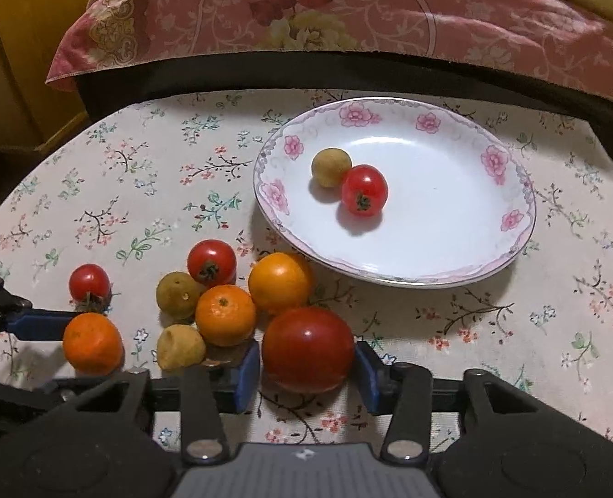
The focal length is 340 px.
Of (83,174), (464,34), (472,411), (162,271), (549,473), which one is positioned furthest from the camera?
(83,174)

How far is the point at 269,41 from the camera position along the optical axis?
11.43 inches

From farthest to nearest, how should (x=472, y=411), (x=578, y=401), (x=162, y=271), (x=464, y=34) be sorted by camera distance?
(x=464, y=34) > (x=162, y=271) > (x=578, y=401) > (x=472, y=411)

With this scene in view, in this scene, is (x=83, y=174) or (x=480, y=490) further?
(x=83, y=174)

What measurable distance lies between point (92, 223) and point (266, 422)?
0.21 meters

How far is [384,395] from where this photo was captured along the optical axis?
0.307 ft

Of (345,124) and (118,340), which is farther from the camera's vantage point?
(345,124)

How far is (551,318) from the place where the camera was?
6.45 inches

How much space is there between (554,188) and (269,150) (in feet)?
0.77

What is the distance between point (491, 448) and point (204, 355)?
0.468ft

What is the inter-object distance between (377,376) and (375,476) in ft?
0.18

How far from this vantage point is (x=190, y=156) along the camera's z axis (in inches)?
11.10

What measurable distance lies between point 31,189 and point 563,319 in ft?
1.60

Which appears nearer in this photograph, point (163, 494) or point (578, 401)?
point (163, 494)

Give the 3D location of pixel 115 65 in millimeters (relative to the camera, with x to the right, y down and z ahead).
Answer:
(-239, -236, 336)

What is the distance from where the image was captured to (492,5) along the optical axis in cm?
20.7

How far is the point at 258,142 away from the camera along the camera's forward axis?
0.939 ft

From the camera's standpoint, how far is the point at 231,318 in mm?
160

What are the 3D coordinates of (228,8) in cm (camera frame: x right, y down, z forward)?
(-7.8, -24.8, 27.9)

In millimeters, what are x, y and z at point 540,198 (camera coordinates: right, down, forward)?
(188, -44, 225)

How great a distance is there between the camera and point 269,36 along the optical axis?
28.7cm

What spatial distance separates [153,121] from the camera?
328mm

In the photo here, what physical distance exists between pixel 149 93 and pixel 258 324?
13.77 inches
